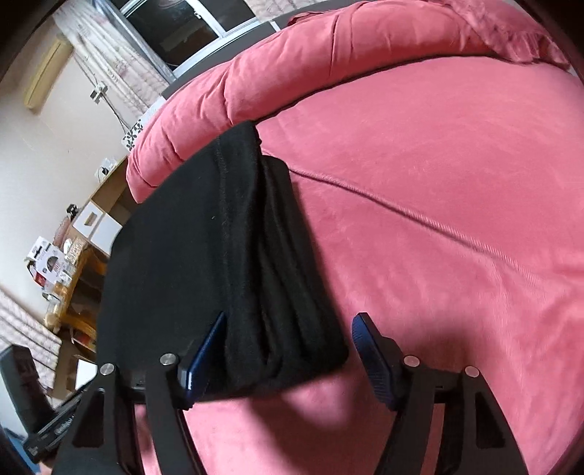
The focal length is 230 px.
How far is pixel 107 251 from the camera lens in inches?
44.68

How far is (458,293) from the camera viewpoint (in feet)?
0.329

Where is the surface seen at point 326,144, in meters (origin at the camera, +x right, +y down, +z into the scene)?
(0.043, -0.135, 0.249)

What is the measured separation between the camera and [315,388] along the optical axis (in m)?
0.119

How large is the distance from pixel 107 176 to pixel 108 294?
1.879m

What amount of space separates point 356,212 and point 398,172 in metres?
0.056

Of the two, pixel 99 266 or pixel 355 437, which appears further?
pixel 99 266

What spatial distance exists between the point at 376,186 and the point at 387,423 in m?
0.170

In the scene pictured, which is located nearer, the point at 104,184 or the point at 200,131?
the point at 200,131

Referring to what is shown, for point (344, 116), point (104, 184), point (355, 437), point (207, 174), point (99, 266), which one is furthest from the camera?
point (104, 184)

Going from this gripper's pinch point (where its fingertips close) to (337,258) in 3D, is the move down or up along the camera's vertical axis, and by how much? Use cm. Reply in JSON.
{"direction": "up", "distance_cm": 3.4}

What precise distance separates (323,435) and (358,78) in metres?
0.584

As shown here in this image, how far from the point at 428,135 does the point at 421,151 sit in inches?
1.38

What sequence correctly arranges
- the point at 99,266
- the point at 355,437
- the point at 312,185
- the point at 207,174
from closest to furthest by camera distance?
the point at 355,437
the point at 207,174
the point at 312,185
the point at 99,266

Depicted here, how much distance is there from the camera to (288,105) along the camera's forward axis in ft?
1.432

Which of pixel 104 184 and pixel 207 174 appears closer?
pixel 207 174

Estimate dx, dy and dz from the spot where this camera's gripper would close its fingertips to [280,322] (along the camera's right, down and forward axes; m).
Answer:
(-0.006, -0.001, -0.016)

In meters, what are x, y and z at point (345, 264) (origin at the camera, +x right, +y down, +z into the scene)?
(0.037, 0.007, 0.149)

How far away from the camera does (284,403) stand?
12.2 cm

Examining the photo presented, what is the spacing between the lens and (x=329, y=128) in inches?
10.71

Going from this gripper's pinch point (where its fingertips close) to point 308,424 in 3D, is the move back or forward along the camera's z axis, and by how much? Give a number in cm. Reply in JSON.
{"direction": "back", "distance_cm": 2.2}

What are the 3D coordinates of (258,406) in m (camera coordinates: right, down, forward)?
(-0.022, 0.104, 0.129)

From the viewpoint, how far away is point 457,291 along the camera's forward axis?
0.101 meters

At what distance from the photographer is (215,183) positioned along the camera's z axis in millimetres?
172

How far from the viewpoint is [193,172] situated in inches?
7.55

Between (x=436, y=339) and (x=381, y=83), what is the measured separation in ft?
1.407

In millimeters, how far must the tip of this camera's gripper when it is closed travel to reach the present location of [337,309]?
28
